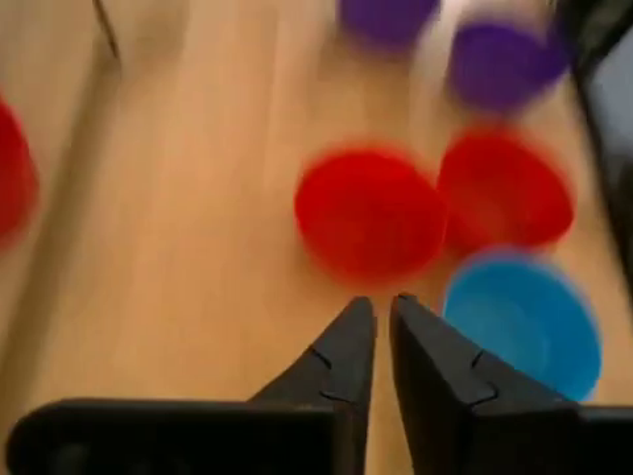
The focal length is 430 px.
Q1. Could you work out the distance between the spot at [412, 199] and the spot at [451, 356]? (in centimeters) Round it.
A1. 31 cm

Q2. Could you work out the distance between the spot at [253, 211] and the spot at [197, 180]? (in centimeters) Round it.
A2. 6 cm

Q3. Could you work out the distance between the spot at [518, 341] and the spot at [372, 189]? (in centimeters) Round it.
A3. 17 cm

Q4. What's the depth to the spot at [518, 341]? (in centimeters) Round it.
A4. 33 cm

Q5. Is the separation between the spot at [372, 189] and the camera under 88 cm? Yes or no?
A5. Yes

